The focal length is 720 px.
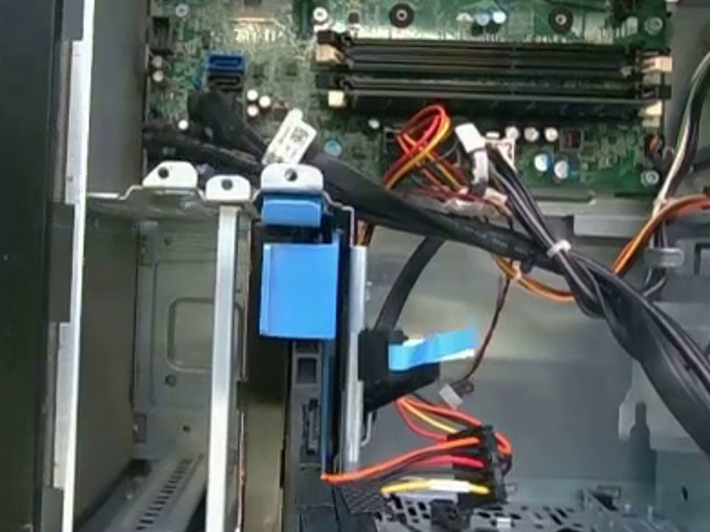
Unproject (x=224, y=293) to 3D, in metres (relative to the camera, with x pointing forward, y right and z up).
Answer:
(0.204, -0.037, -0.008)

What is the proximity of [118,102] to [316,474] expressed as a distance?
0.18m

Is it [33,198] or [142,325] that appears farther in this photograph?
[142,325]

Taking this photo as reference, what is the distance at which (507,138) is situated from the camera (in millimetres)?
334

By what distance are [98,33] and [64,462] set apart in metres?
0.15

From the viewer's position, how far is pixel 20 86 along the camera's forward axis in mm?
180

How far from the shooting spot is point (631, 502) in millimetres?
364

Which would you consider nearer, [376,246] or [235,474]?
[235,474]

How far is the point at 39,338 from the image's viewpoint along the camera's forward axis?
18.3 cm

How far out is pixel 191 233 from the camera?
0.35m

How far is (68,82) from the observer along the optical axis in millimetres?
186

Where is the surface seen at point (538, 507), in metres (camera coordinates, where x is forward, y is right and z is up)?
(0.354, 0.086, -0.114)

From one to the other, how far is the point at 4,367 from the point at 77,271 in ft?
0.10

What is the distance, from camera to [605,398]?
369 mm

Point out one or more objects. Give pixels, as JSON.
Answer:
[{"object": "blue flat wire", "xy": [433, 347]}]

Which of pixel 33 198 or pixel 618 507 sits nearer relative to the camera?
pixel 33 198

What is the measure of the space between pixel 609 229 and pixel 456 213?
0.10 m

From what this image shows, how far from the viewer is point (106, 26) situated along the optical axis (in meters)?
0.26
